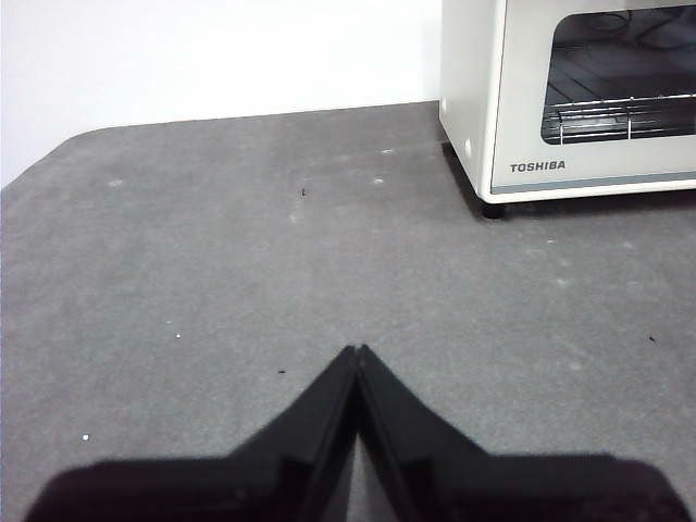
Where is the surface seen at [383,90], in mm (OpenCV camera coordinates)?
(37, -234, 676)

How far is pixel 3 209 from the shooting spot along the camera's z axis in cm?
49.3

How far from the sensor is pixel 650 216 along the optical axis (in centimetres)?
40.0

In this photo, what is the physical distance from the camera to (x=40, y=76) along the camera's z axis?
2.128 feet

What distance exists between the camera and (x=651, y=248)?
14.31 inches

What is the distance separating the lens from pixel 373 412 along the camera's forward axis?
0.094 metres

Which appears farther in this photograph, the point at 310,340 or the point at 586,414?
the point at 310,340

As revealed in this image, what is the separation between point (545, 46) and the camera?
321 millimetres

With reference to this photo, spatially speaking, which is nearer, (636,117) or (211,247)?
(636,117)

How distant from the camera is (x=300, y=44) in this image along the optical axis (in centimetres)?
64.0

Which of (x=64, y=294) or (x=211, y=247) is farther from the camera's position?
(x=211, y=247)

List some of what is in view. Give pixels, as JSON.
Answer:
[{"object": "oven", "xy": [576, 99]}]

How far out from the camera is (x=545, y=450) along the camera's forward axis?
232 mm

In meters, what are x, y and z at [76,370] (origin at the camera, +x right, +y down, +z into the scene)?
(-0.167, 0.065, 0.296)

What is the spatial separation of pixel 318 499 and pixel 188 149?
0.587m

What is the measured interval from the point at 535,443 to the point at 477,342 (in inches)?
2.80

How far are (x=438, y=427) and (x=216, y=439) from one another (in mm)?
192

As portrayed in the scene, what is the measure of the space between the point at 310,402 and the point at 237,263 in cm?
29.7
